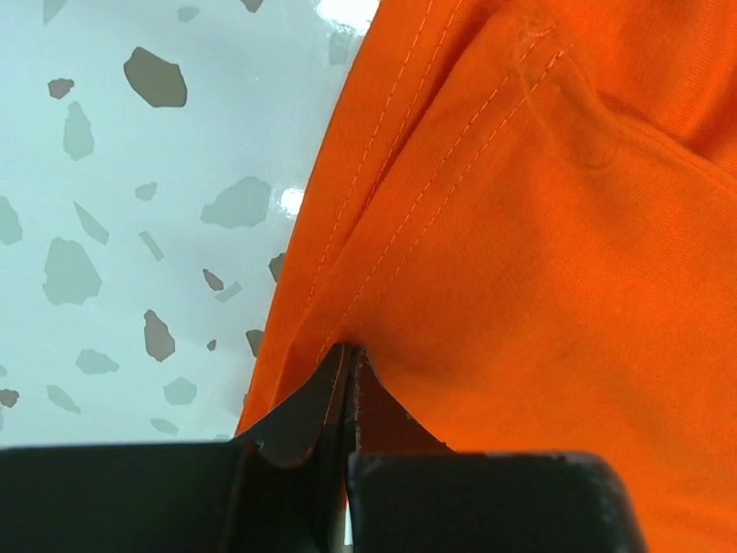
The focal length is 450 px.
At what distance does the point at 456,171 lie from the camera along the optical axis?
12.3 cm

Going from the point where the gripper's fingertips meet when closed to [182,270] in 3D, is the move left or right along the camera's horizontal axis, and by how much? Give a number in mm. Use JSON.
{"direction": "left", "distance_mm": 56}

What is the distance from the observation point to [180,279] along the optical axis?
0.495 ft

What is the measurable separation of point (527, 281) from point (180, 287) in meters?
0.11

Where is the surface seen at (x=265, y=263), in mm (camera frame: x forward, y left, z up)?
(145, 36, 5)

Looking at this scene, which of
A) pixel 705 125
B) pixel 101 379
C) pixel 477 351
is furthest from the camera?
pixel 101 379

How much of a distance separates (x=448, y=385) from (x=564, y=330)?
41 millimetres

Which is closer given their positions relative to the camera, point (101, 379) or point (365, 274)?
point (365, 274)

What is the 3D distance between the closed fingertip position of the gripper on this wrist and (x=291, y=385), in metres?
0.02

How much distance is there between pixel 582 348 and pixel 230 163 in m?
0.12

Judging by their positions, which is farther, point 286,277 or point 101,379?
point 101,379

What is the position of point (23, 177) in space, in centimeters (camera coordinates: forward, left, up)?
(14.3, 11.3, 3.3)

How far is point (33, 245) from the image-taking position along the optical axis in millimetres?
152

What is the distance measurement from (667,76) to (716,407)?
102mm

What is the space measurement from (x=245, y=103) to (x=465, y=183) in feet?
0.22

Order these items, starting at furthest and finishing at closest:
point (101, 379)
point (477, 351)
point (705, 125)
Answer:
point (101, 379) > point (477, 351) > point (705, 125)

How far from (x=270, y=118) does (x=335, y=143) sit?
0.068 feet

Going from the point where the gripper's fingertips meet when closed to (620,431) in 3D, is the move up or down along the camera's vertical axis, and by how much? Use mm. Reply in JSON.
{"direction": "down", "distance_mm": 26}

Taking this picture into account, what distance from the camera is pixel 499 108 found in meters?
0.12

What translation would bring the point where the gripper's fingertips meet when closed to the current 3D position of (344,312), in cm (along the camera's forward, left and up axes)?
(-0.7, 0.2, 1.4)

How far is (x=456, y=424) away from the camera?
0.16m

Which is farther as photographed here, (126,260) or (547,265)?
(126,260)

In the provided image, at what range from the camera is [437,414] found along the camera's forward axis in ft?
0.51

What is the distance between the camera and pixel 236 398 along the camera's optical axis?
16.8 centimetres

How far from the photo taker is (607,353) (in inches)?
5.39

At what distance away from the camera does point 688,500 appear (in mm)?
157

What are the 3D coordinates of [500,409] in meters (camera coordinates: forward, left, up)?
(0.151, -0.042, -0.044)
